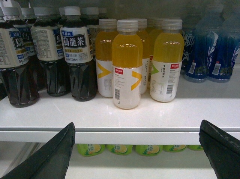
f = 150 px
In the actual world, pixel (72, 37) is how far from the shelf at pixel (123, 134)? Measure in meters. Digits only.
0.217
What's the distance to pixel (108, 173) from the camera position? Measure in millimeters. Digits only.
463
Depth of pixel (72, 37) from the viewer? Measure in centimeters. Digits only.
29.4
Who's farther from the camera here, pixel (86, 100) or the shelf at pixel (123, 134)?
pixel (86, 100)
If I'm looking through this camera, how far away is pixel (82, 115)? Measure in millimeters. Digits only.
327
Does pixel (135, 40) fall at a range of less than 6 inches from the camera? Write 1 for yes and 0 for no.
0
